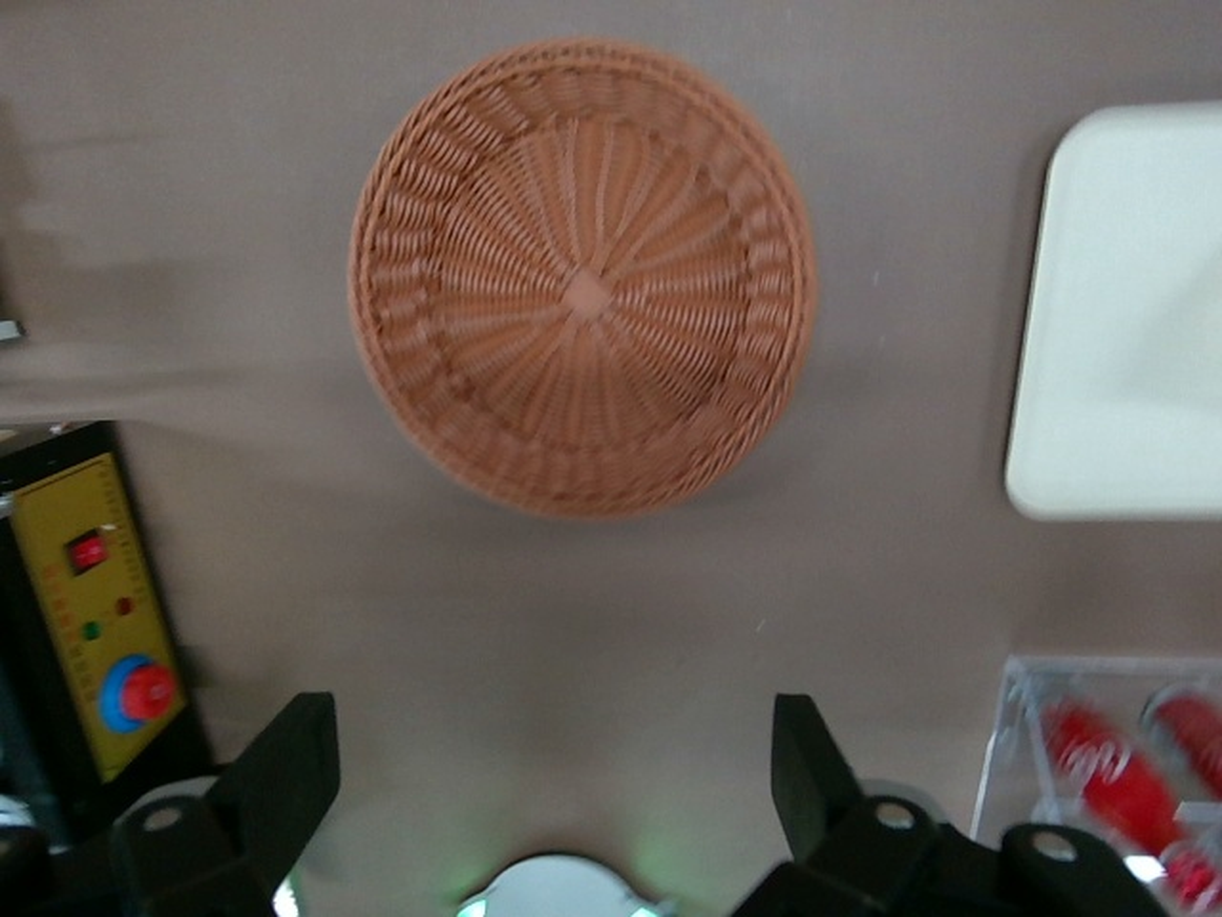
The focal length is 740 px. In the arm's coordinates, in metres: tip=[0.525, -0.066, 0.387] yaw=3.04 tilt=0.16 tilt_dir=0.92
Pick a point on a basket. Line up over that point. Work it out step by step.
Basket: at (583, 277)
Going straight down, the gripper lands at: (638, 385)
Gap right in the picture ≈ -0.037 m
Gap up in the picture ≈ 0.074 m
Picture right, in the arm's axes = (cos(yaw), sin(yaw)) = (cos(3.04), sin(3.04)) = (-0.995, 0.101)
Picture up, in the arm's axes = (-sin(yaw), cos(yaw)) = (-0.101, -0.995)
Move = gap right * picture right + gap up * picture up = -0.037 * (-0.995, 0.101) + 0.074 * (-0.101, -0.995) = (0.029, -0.077) m
New position = tip + move = (0.525, -0.066) + (0.029, -0.077) = (0.554, -0.143) m
Length of the move = sqrt(0.029^2 + (-0.077)^2) = 0.082 m
Lined up before moving (within 0.02 m)? 0.082 >= 0.02, so no
